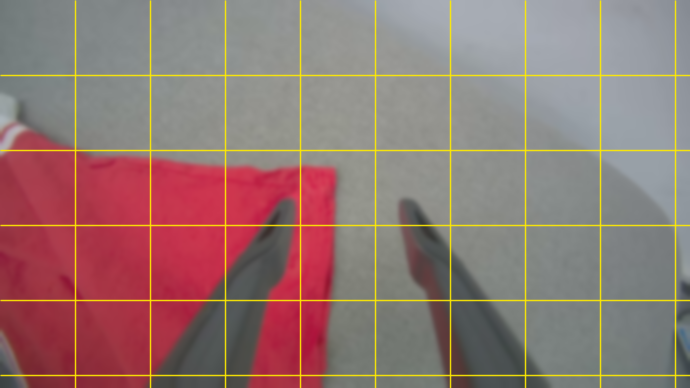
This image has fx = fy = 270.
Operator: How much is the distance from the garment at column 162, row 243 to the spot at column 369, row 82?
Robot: around 25.3 centimetres
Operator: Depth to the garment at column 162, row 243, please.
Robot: around 21.4 centimetres
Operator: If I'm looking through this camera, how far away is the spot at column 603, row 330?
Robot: around 23.8 centimetres
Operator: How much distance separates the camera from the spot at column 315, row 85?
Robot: around 27.9 centimetres
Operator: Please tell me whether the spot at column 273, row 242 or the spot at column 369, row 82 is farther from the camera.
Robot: the spot at column 369, row 82
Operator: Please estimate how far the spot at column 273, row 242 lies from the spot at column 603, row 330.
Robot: around 33.3 centimetres
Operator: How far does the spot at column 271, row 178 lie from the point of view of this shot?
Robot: around 24.0 centimetres
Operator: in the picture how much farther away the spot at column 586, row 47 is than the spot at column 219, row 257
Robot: around 13.8 centimetres
